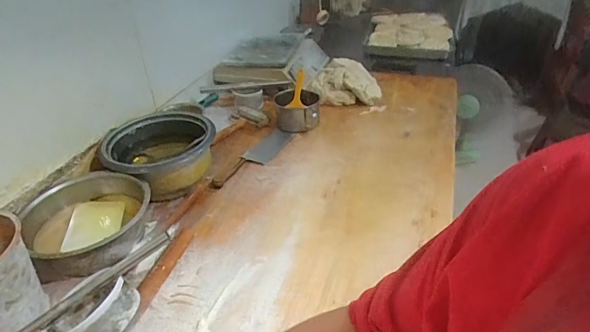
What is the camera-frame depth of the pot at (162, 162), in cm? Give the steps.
Edge pixels: (97, 156), (211, 156)
Real size across the line of sight ≈ 23.7 cm
Size in pixels = 211 - 97 = 114 px
Focal length ≈ 390 px
Distance from the camera = focal length * real size / size in pixels = 390 * 23.7 / 114 = 81.1 cm
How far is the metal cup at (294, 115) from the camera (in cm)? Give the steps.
Edge pixels: (275, 112), (319, 112)
Real size across the line of sight ≈ 10.6 cm
Size in pixels = 319 - 275 = 44 px
Distance from the camera = focal length * real size / size in pixels = 390 * 10.6 / 44 = 94.0 cm
